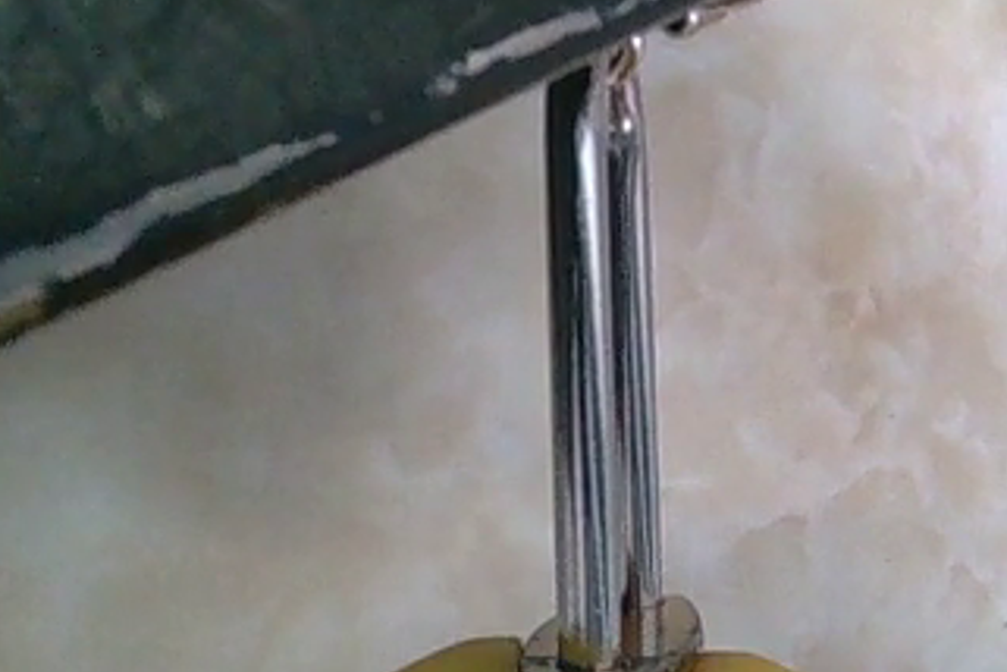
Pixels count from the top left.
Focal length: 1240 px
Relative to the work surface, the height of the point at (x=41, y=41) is 3 inches.
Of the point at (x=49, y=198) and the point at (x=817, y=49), the point at (x=817, y=49) is lower.
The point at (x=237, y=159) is 3 inches above the work surface.
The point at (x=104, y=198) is 3 inches above the work surface.
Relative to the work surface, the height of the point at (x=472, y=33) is 3 inches.
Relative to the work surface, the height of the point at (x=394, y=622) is 0 inches.
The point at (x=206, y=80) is 3 inches above the work surface.
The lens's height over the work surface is 5 inches.
